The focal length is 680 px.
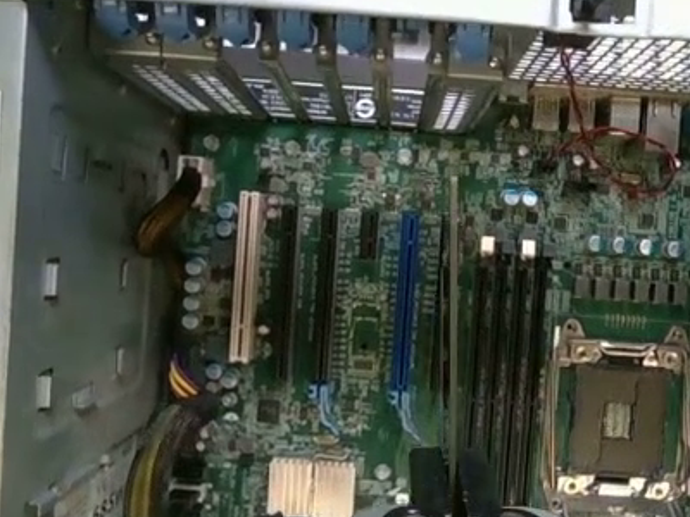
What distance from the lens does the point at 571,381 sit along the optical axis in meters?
0.348

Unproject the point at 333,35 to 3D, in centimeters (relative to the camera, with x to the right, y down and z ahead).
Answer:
(-0.4, -7.7, 23.5)

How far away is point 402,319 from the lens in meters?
0.350

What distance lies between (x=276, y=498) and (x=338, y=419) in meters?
0.053

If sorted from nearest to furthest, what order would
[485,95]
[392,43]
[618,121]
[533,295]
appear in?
[392,43] → [485,95] → [618,121] → [533,295]

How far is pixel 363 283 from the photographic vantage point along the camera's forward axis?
0.354 metres

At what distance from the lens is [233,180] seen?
0.358 m

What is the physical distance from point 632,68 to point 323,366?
0.201 m

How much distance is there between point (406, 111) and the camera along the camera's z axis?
1.008 ft

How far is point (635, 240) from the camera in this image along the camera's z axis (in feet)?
1.131

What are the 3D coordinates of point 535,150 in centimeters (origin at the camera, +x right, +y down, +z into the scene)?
(9.9, -5.6, 34.7)

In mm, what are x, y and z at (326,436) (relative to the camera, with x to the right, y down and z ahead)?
(-9, 94, 355)

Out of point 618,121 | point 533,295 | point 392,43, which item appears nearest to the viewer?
point 392,43

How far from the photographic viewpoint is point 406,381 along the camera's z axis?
0.351m

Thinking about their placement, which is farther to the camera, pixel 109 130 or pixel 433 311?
pixel 433 311

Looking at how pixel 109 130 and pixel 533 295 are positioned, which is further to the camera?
pixel 533 295

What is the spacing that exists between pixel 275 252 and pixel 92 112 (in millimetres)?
122

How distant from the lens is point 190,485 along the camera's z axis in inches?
14.06

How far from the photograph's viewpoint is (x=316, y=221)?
14.00 inches

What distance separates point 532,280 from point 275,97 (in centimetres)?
15.7

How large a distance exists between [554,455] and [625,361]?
2.45 inches

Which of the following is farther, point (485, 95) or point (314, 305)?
point (314, 305)

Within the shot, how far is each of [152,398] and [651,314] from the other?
261mm
